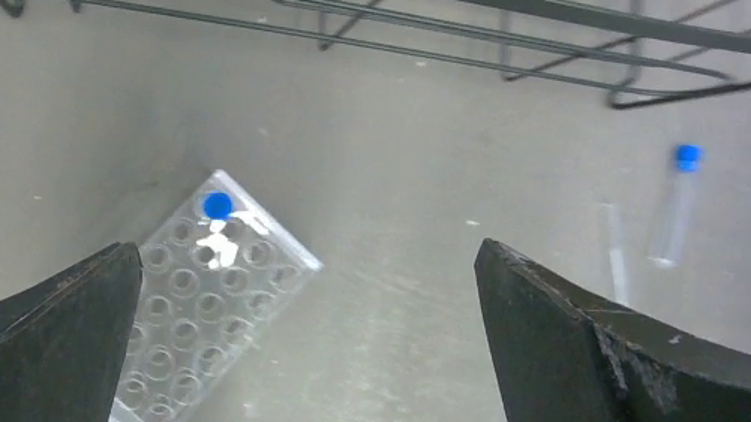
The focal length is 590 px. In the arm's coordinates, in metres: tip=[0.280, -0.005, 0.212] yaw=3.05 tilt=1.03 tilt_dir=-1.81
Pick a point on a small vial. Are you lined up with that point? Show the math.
Small vial: pixel (672, 234)
Spot straight below the gripper: (230, 262)
Offset right in the image ≈ 0.305 m
Offset up in the image ≈ 0.019 m
Image right, in the arm's axes = (cos(yaw), sin(yaw)) = (cos(3.05), sin(3.05)) = (-0.996, 0.091)
Image up, in the arm's axes = (-sin(yaw), cos(yaw)) = (-0.091, -0.996)
Move = offset right · image right + offset up · image up = 0.305 · (-0.996, 0.091) + 0.019 · (-0.091, -0.996) = (-0.306, 0.009) m
New position = tip + move = (0.280, -0.005) + (-0.306, 0.009) = (-0.026, 0.004) m
Length of the move = √((-0.306)² + 0.009²) = 0.306 m
Lined up (within 0.02 m)? 0.306 ≥ 0.02, so no
